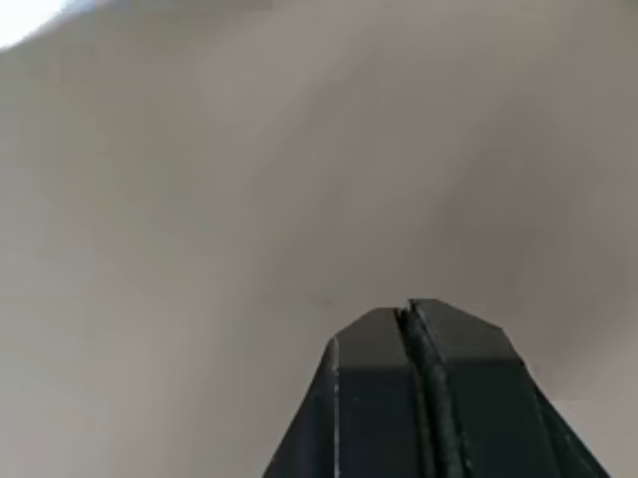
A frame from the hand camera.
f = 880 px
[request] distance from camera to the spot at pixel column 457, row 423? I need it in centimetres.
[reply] From the lens, the spot at pixel column 457, row 423 is about 6.8cm away.
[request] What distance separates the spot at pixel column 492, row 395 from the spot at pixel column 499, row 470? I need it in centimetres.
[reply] Going straight from the spot at pixel column 492, row 395 to the spot at pixel column 499, row 470 covers 0.8cm.
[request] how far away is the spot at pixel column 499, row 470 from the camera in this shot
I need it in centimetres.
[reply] Along the camera's viewing axis, the spot at pixel column 499, row 470 is 6.4cm out.
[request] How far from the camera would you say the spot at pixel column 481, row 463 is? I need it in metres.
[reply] In this image, the depth of the spot at pixel column 481, row 463 is roughly 0.064m.
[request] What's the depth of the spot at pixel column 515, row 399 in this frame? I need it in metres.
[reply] The range from the camera to the spot at pixel column 515, row 399 is 0.070m.
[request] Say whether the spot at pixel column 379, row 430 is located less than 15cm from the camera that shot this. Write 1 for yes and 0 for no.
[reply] 1
